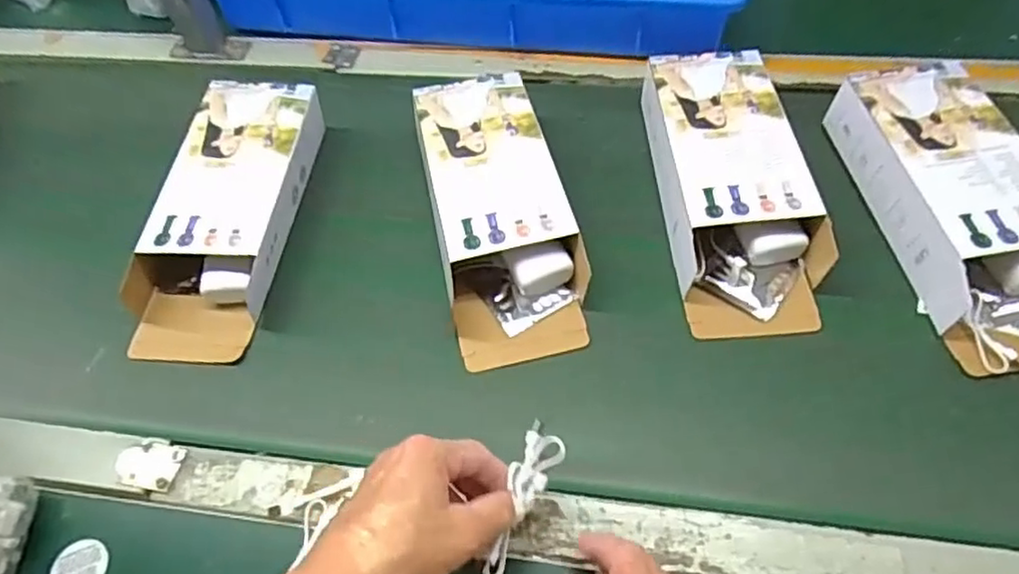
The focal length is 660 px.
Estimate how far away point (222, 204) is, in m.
0.518
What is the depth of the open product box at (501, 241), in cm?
53.6
